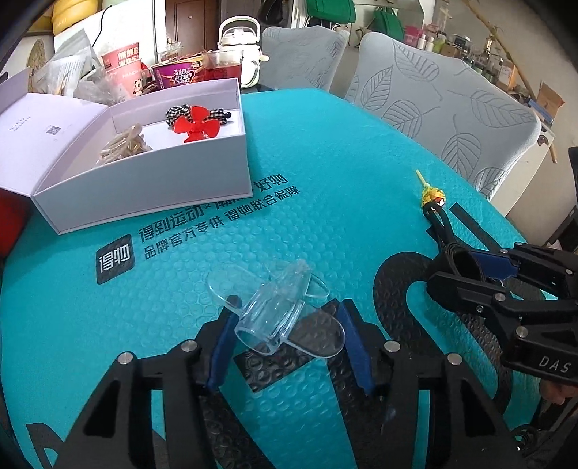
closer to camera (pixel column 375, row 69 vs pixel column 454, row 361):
pixel column 454, row 361
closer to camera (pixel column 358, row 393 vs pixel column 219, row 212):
pixel column 358, row 393
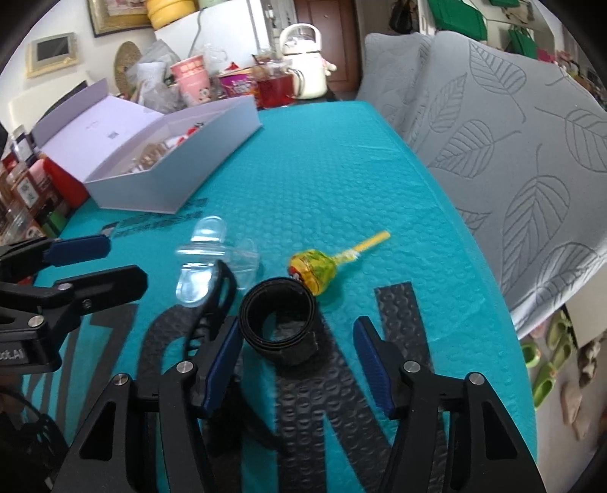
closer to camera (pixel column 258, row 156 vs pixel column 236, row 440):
pixel column 236, row 440
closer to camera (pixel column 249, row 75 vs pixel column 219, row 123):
pixel column 219, row 123
